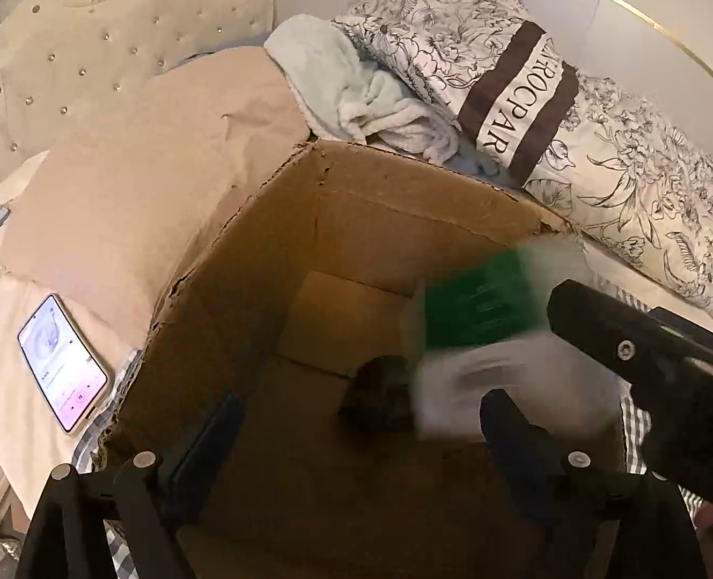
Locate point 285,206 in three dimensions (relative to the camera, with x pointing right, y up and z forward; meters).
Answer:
(-0.049, 0.057, 0.218)

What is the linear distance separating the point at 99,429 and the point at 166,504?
23.8 cm

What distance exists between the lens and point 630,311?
0.225 feet

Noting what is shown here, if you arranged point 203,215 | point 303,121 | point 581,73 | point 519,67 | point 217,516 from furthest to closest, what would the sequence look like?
point 581,73 → point 303,121 → point 519,67 → point 203,215 → point 217,516

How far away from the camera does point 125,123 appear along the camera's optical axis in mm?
304

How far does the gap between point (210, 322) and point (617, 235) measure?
54.4 centimetres

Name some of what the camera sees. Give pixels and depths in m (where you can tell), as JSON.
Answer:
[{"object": "phone", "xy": [63, 364]}, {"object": "open cardboard box", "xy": [401, 203], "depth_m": 0.255}]

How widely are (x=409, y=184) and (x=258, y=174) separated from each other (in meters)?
0.20

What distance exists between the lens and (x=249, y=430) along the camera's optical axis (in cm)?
23.1

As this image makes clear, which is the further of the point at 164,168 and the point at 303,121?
the point at 303,121

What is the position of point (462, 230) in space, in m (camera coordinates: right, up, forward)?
(0.086, 0.048, 0.257)

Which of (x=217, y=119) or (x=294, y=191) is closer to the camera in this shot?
(x=294, y=191)

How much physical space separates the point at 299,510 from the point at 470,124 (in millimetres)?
488

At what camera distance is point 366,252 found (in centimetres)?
30.3

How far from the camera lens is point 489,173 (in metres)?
0.56

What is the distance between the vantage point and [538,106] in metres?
0.36

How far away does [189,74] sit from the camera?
39.6 centimetres

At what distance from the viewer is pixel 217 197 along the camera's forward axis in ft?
0.99
